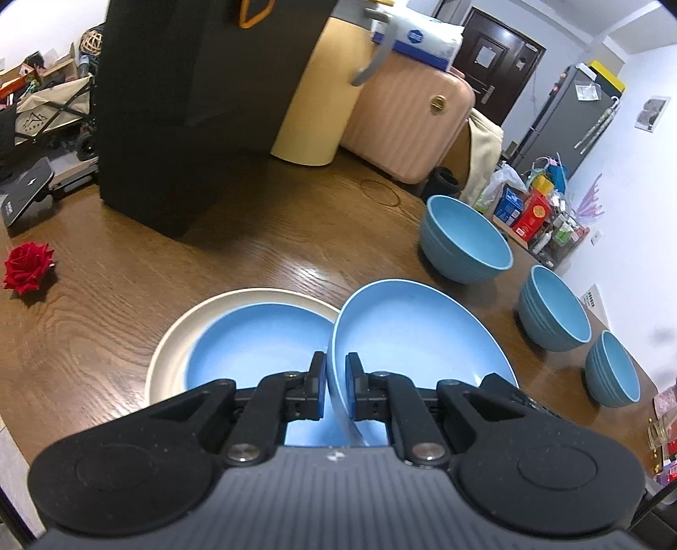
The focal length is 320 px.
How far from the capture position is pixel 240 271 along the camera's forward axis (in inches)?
12.22

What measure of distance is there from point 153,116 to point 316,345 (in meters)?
0.243

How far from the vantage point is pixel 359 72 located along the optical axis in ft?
1.273

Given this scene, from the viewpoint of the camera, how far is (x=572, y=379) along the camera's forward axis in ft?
1.313

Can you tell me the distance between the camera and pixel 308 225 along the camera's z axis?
1.310 ft

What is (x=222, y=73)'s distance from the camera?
0.213m

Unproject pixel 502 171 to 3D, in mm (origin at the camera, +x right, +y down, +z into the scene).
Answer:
(1189, -804, 1973)

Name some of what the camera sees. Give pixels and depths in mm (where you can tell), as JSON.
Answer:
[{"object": "black paper bag", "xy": [182, 106], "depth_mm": 200}, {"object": "wooden table", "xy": [262, 246], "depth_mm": 347}, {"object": "red rose", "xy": [28, 268]}, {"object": "blue plate", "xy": [254, 343], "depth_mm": 244}, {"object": "cream bin", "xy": [317, 97], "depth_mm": 411}, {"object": "cream plate", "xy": [169, 351], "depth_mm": 208}]

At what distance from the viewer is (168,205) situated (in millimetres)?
273

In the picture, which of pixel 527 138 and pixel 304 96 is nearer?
pixel 304 96

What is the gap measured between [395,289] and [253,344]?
0.121 metres

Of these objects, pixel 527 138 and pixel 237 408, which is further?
pixel 527 138

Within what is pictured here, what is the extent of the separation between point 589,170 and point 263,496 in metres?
3.026

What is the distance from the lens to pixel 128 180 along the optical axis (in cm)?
26.0

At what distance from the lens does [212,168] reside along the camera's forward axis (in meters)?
0.305

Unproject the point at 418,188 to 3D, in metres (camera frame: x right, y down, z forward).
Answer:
(0.162, -0.189, 0.602)

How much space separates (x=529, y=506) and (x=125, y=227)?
1.242 feet

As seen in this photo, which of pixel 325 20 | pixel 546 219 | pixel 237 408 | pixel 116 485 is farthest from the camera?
pixel 546 219
